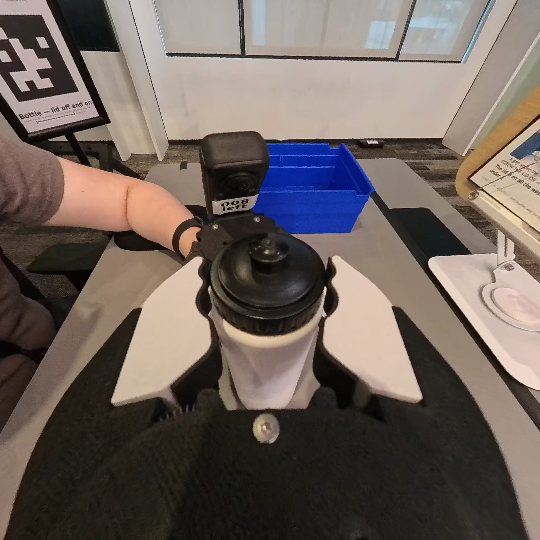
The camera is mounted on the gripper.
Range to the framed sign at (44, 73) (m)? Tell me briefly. The range from the camera to the framed sign at (44, 73) is 0.600 metres.
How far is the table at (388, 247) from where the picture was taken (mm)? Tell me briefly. The range from the camera to the table at (388, 247) is 440 millimetres.
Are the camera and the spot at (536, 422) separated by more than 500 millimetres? Nope.
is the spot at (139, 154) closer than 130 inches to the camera Yep.
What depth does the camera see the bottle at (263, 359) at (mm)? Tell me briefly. The distance from the camera to the bottle at (263, 359) is 130 millimetres.
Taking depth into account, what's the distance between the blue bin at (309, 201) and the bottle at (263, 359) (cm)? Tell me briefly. Between the blue bin at (309, 201) and the bottle at (263, 359), the distance is 32.3 centimetres.
